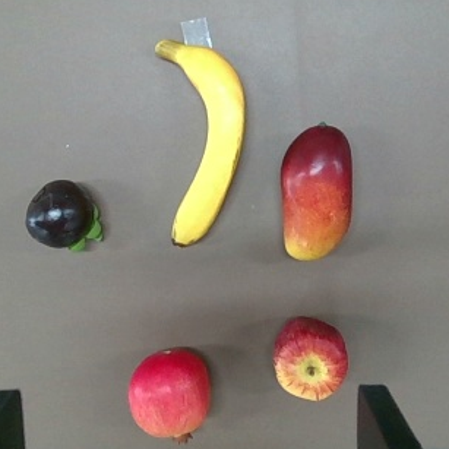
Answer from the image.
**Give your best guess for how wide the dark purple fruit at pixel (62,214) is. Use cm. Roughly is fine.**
About 6 centimetres.

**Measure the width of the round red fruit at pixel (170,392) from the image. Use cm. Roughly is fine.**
About 8 centimetres.

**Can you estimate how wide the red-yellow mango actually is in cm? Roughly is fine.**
About 6 centimetres.

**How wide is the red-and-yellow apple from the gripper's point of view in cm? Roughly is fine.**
About 7 centimetres.

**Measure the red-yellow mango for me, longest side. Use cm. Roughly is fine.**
About 12 centimetres.

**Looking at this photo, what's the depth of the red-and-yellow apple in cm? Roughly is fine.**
About 50 centimetres.

